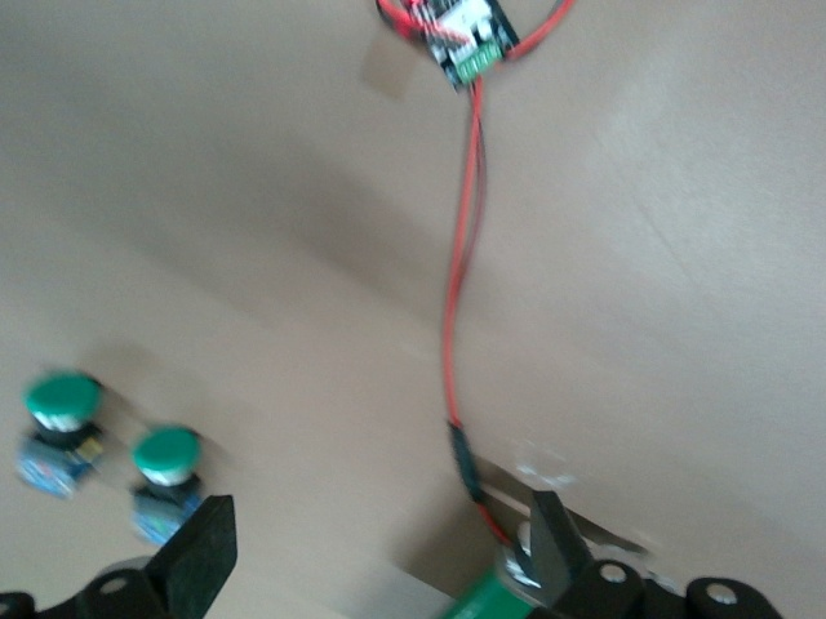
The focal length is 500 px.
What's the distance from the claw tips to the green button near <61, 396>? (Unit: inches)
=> 10.1 in
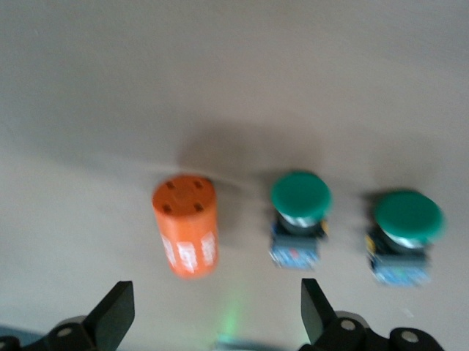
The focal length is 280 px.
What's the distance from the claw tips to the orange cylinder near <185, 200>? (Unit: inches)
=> 2.5 in
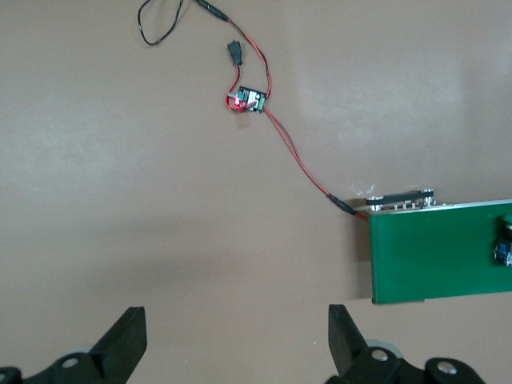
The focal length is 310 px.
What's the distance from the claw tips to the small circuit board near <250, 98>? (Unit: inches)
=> 17.0 in
